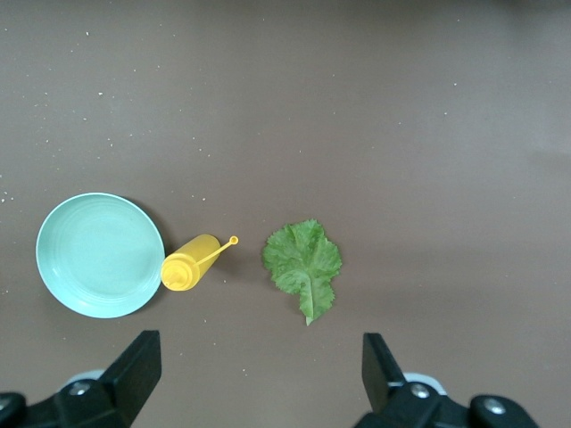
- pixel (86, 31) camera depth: 51.1 centimeters.
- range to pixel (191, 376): 58.1 centimeters.
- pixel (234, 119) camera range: 53.0 centimeters.
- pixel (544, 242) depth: 55.9 centimeters.
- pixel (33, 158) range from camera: 53.3 centimeters.
